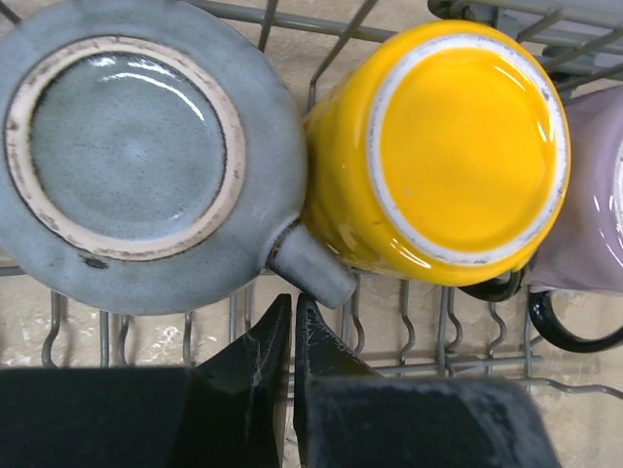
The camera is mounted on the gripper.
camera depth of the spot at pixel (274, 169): 10cm
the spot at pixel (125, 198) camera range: 9cm
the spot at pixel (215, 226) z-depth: 10cm
